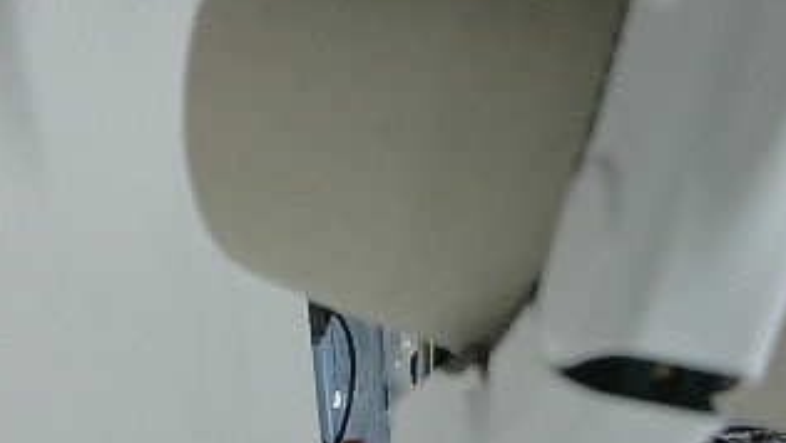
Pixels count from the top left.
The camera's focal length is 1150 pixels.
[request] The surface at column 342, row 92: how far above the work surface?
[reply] Relative to the work surface, the height of the surface at column 342, row 92 is 13.5 cm.
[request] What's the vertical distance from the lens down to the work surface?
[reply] The camera is 16.1 cm above the work surface.
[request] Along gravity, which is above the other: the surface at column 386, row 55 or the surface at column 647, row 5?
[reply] The one that's higher is the surface at column 647, row 5.
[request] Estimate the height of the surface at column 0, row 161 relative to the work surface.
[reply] Measured up from the work surface, the surface at column 0, row 161 is at 0.0 cm.
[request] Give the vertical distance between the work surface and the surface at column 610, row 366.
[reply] The surface at column 610, row 366 is 16.0 cm above the work surface.
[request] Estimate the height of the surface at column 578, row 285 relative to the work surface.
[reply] Measured up from the work surface, the surface at column 578, row 285 is at 15.8 cm.
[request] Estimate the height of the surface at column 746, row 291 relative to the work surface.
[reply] The surface at column 746, row 291 is 17.0 cm above the work surface.
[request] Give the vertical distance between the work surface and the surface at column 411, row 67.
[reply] Measured up from the work surface, the surface at column 411, row 67 is at 14.2 cm.
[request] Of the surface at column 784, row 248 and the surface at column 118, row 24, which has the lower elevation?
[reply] Of the surface at column 784, row 248 and the surface at column 118, row 24, the surface at column 118, row 24 is lower.
